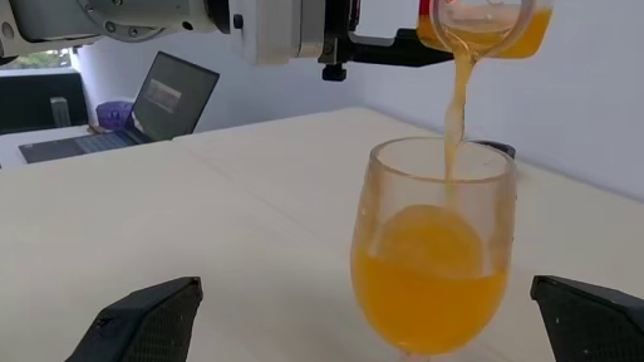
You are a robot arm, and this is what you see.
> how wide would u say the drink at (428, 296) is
Approximately 5.7 centimeters
